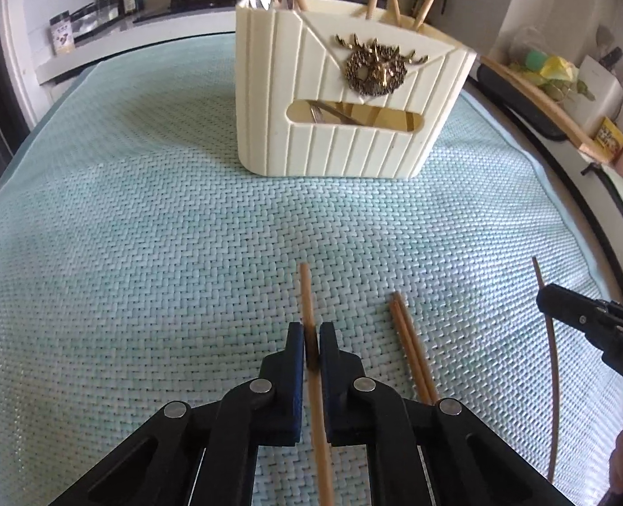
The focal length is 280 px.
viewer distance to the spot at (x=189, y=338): 0.135 m
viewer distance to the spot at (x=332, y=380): 0.083 m
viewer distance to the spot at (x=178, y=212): 0.178 m
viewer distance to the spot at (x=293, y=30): 0.109 m
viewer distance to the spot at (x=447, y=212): 0.213 m
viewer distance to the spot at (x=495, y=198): 0.243 m
